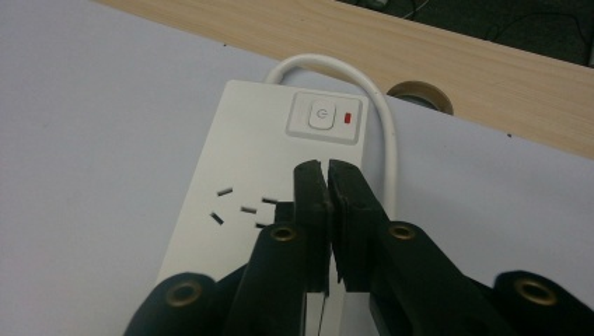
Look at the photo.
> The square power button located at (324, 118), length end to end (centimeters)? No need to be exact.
4 centimetres
